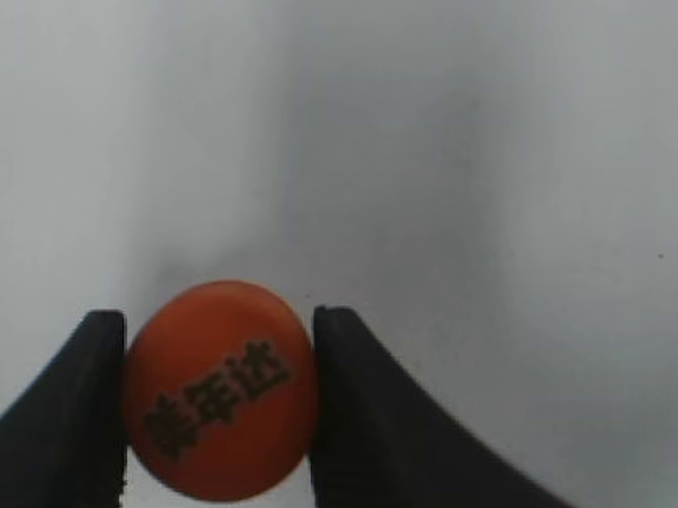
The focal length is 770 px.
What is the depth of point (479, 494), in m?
0.072
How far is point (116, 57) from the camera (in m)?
0.158
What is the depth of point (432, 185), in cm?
15.0
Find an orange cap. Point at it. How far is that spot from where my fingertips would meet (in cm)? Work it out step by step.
Where the fingertips would meet: pixel (222, 372), depth ≈ 12.1 cm
Orange cap: pixel (220, 372), depth ≈ 10.5 cm
Forward = object depth − fingertip depth = 10.5 − 12.1 = -1.6 cm
Right of the fingertips ≈ 0.0 cm
Down from the fingertips ≈ -0.3 cm
Distance = √(forward² + right² + down²) = √((-1.6)² + 0.0² + (-0.3)²) = 1.6 cm
